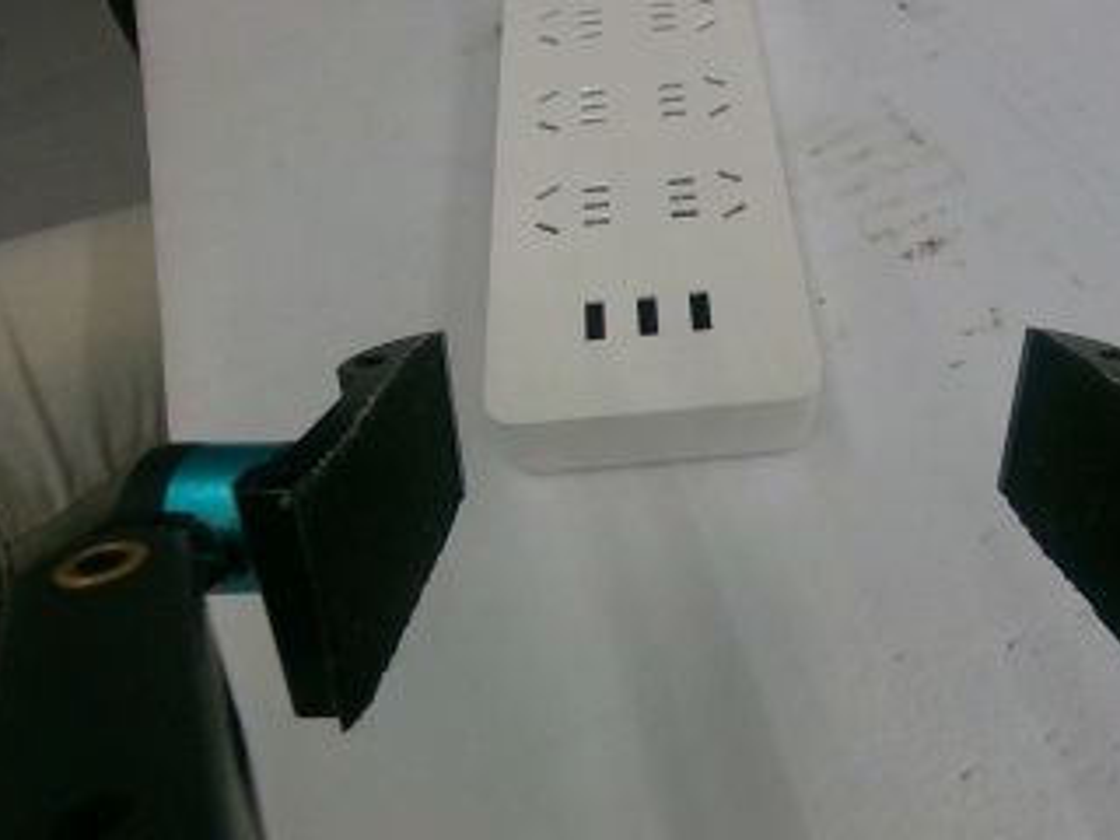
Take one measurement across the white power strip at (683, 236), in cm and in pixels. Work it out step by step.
Actual span ≈ 8.4 cm
Opposite edges: (495, 236), (796, 236)
Apparent span = 796 - 495 = 301 px
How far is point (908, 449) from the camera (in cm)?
21.0
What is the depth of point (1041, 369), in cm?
10.4
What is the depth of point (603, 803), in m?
0.172
